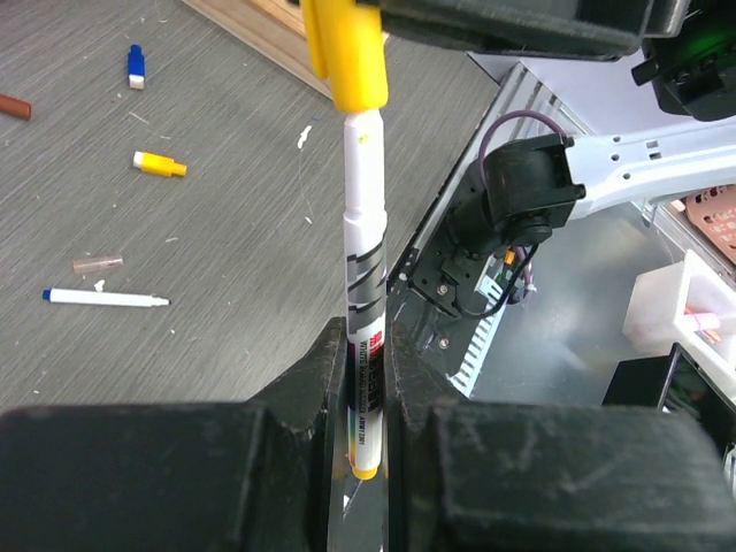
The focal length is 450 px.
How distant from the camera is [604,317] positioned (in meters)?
0.576

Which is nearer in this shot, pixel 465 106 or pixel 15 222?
pixel 15 222

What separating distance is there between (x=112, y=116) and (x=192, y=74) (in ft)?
0.286

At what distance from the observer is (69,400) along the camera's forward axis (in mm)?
313

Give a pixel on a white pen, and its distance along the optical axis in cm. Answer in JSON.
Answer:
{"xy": [366, 265], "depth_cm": 10.4}

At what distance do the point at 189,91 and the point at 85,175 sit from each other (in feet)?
0.406

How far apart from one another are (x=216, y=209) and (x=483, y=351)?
0.303m

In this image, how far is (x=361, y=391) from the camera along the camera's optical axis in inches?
4.94

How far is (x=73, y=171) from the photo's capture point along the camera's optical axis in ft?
1.160

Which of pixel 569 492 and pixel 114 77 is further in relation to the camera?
pixel 114 77

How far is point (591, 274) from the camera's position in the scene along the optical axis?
0.589 meters

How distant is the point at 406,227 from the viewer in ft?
1.583

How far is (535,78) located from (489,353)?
43.2 cm

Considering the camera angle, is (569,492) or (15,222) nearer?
(569,492)

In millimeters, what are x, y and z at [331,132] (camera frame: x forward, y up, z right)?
(474, 153, -39)

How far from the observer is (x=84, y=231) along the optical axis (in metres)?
0.346

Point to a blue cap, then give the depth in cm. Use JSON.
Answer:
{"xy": [136, 66], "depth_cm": 38.8}

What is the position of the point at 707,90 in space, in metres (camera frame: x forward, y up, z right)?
(0.206, 0.087, 0.157)

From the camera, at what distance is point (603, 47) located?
0.105 metres
